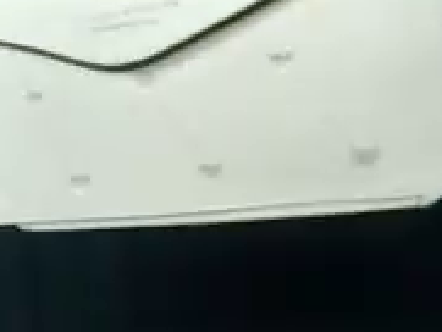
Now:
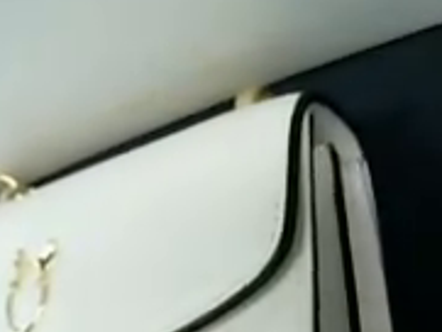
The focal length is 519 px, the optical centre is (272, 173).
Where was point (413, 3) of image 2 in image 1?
out of view
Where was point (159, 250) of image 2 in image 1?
out of view
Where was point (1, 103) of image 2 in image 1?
out of view
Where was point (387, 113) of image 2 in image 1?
out of view
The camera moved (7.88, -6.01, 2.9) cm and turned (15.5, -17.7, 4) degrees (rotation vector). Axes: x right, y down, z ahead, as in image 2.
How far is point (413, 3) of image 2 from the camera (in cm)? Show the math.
Match in image 1: out of view, so can't triangulate
Estimated depth ≈ 16.4 cm
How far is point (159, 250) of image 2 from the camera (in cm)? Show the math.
Match in image 1: out of view, so can't triangulate
Estimated depth ≈ 13.0 cm
